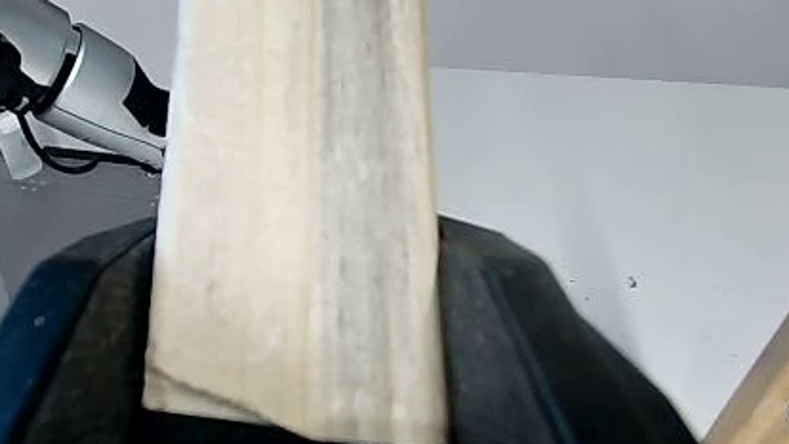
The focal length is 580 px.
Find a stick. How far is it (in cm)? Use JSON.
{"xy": [294, 292], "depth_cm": 7.6}
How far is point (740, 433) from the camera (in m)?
0.293
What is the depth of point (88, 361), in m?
0.063
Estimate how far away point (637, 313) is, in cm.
48.7
